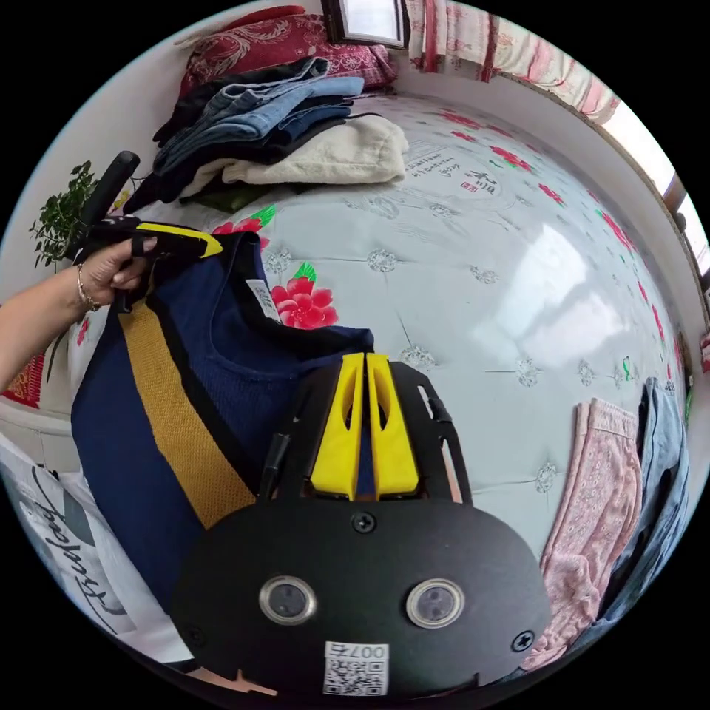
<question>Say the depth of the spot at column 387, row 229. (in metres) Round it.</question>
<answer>0.24 m</answer>
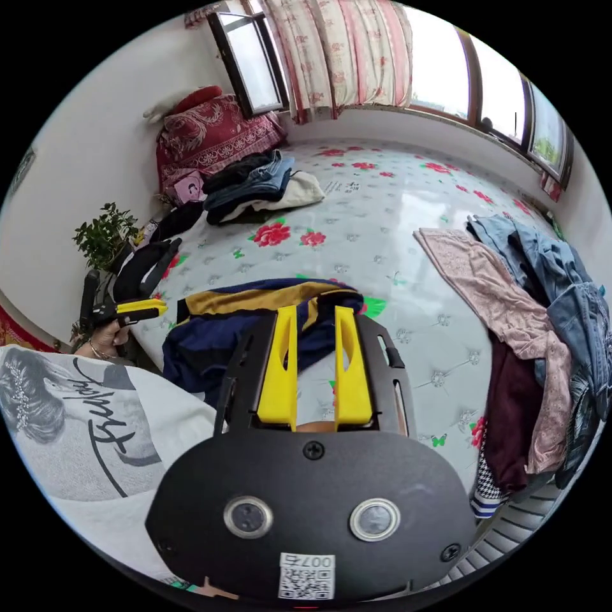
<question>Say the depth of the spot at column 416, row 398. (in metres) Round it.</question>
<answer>0.31 m</answer>
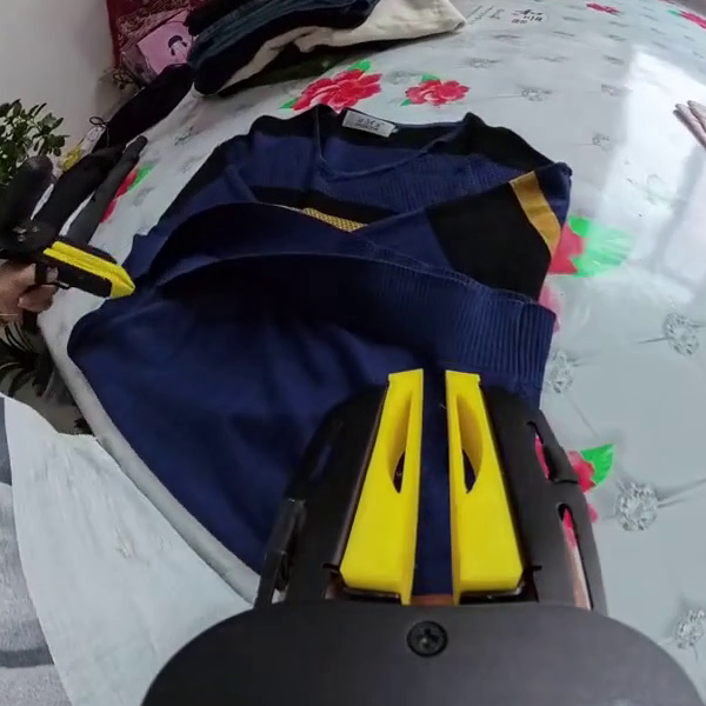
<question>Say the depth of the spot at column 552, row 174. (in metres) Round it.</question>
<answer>0.23 m</answer>
